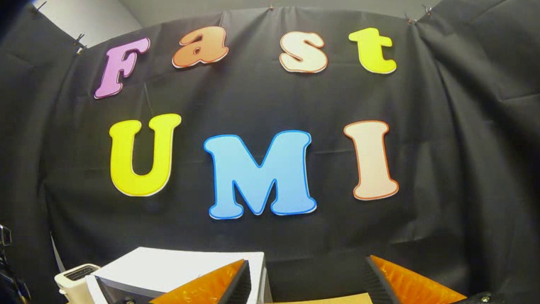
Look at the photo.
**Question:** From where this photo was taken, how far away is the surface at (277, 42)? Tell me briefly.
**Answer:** I'd say 78 centimeters.

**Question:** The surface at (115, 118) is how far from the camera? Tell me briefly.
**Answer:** About 72 centimeters.

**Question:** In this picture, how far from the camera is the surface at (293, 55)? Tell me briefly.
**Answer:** Somewhere near 77 centimeters.

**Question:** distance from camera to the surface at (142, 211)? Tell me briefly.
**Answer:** Somewhere near 66 centimeters.

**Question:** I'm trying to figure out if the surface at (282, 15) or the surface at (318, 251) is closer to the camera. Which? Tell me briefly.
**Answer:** Looks like the surface at (318, 251).

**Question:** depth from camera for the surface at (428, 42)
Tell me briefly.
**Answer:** It's roughly 71 centimeters from the lens.

